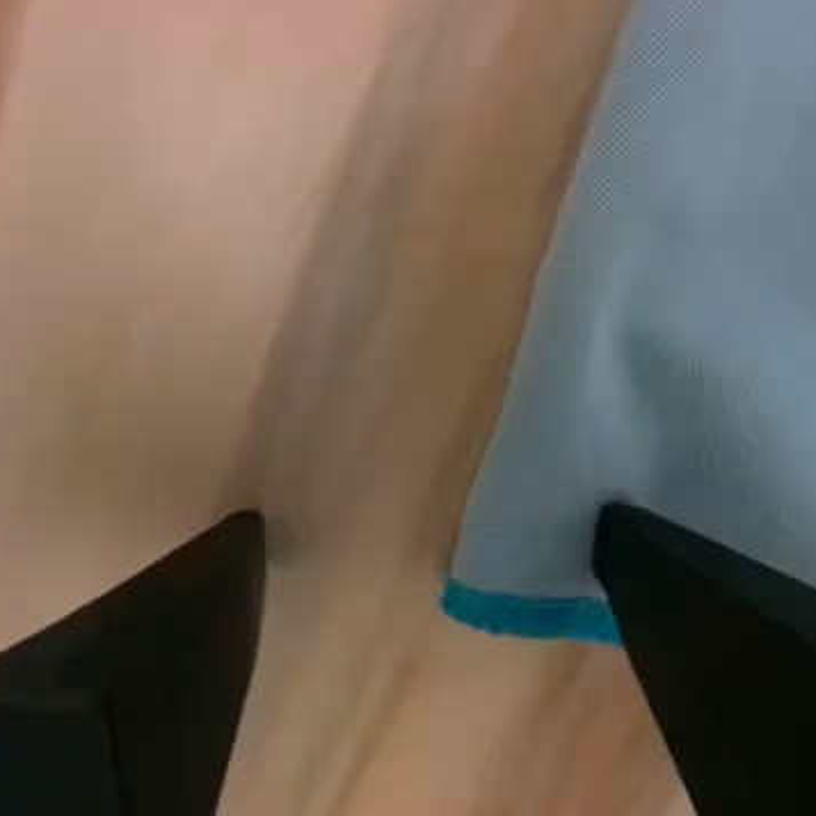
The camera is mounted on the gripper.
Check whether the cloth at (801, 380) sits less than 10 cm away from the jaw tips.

yes

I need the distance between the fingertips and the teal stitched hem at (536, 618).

Close to 1.9 cm.

